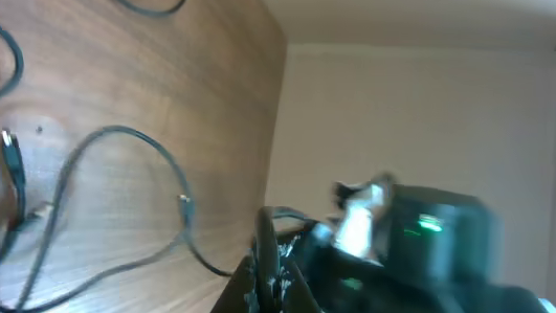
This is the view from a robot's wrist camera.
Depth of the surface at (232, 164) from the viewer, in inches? 28.0
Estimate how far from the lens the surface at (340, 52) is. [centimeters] 92.6
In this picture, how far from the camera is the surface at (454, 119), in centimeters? 82.3
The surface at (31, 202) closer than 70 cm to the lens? Yes
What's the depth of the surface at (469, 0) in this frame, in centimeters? 65.0
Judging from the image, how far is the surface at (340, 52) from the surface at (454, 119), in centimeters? 33.7
